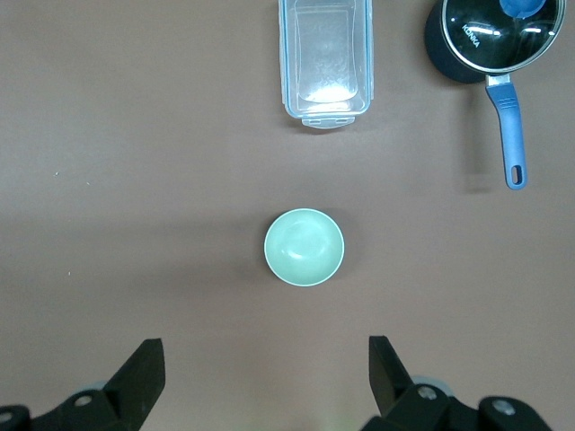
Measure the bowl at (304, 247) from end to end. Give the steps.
Actual size: about 13.9 cm
Edge pixels: (264, 247), (343, 247)
Apparent size = 343 - 264 = 79 px
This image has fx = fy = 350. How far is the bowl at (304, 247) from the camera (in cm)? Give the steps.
Distance from the camera = focal length * actual size / apparent size = 350 * 13.9 / 79 = 61.6 cm
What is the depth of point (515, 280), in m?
0.630
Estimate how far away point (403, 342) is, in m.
0.655
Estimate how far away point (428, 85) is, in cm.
58.6
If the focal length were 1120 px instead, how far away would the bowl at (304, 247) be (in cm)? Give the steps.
Distance from the camera = focal length * actual size / apparent size = 1120 * 13.9 / 79 = 197.1 cm
